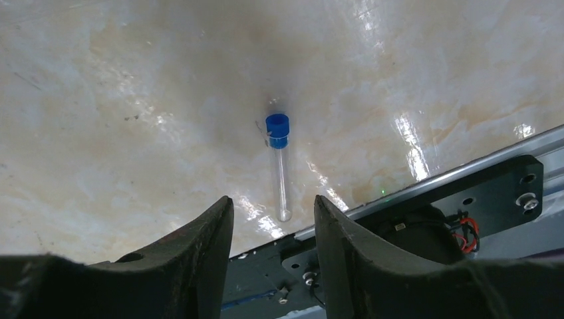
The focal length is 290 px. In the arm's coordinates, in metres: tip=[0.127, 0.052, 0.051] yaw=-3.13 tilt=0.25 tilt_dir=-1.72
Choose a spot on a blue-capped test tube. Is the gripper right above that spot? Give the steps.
Blue-capped test tube: pixel (277, 121)
Going straight down, the gripper lands at: (273, 157)
Error right in the image ≈ 0.002 m
Error up in the image ≈ 0.030 m
Image right, in the arm's axes = (cos(yaw), sin(yaw)) = (cos(-3.13), sin(-3.13)) = (-1.000, -0.012)
Image up, in the arm's axes = (-sin(yaw), cos(yaw)) = (0.012, -1.000)
Move = error right · image right + error up · image up = 0.002 · (-1.000, -0.012) + 0.030 · (0.012, -1.000) = (-0.002, -0.030) m
Target = tip + move = (0.127, 0.052) + (-0.002, -0.030) = (0.125, 0.022) m
Distance to move = √((-0.002)² + (-0.030)²) = 0.030 m
Lined up (within 0.02 m)? 0.030 ≥ 0.02, so no
